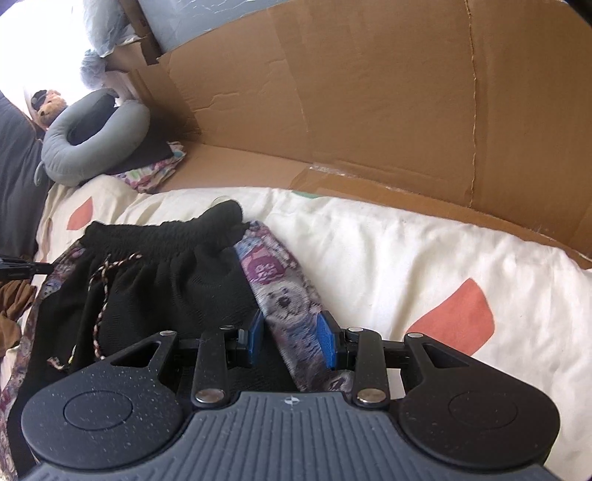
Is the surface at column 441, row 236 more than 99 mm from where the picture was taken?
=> yes
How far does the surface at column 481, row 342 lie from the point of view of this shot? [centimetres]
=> 14.5 cm
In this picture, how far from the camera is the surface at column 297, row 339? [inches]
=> 6.1 in
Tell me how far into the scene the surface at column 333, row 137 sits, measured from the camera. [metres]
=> 0.291 m
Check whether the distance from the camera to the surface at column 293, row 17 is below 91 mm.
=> no
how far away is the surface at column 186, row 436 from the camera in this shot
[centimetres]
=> 4.2 cm
